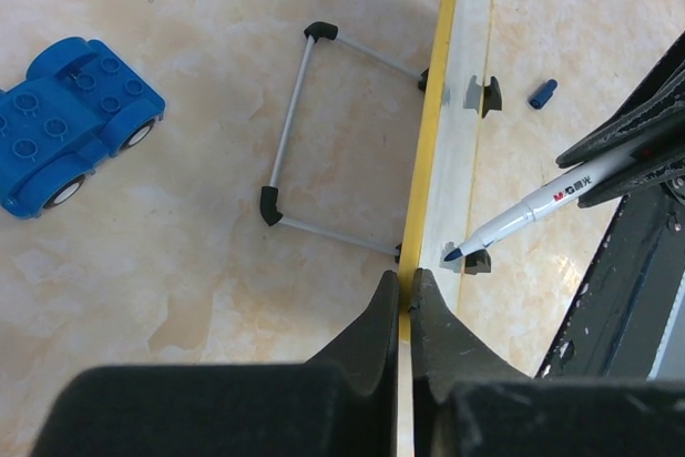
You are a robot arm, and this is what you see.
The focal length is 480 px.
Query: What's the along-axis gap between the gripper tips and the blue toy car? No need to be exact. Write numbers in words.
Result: nine centimetres
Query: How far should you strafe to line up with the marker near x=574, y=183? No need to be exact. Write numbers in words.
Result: right six centimetres
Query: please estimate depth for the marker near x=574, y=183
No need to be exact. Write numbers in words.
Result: seventeen centimetres
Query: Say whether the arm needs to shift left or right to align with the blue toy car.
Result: left
